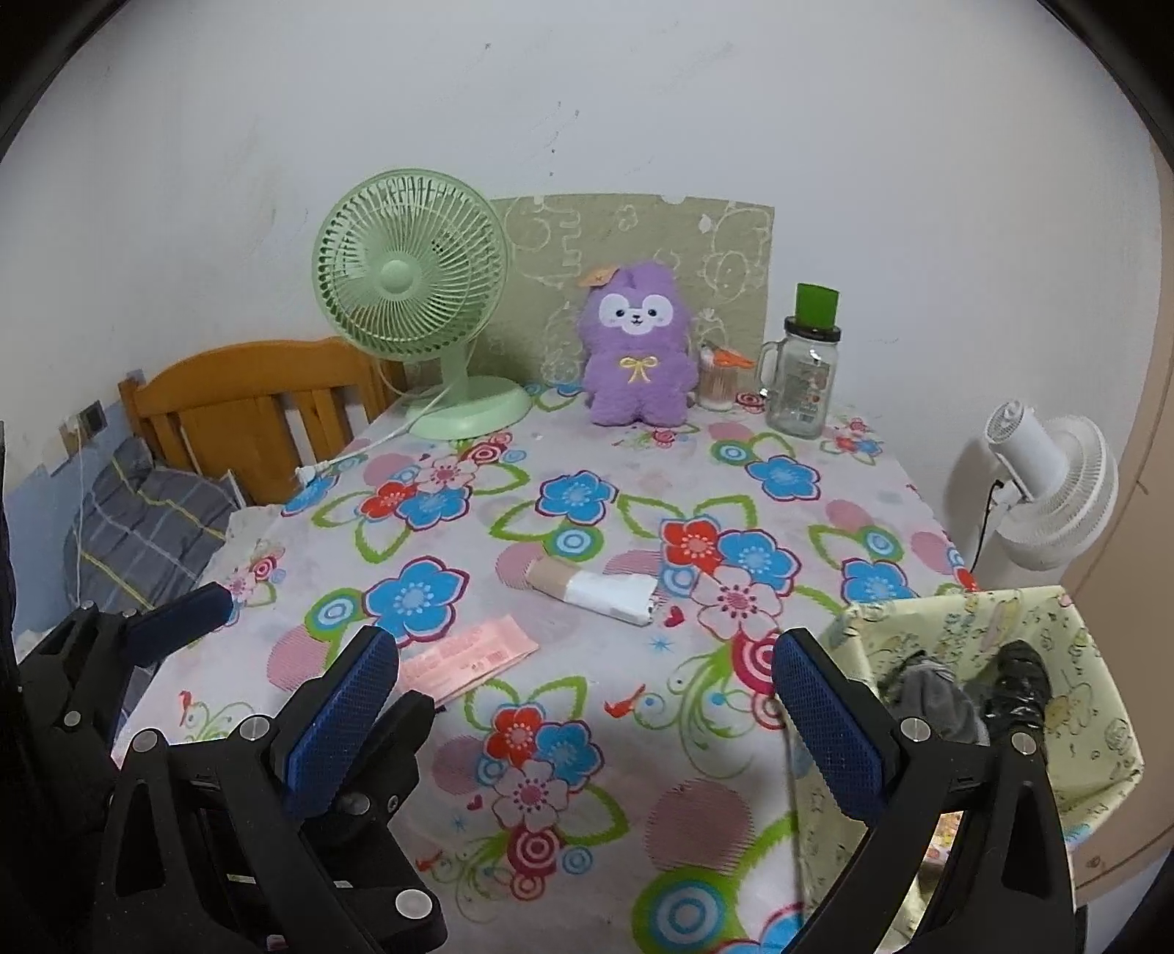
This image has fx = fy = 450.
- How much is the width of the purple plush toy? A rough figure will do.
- 125 mm
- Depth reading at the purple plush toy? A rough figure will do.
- 514 mm
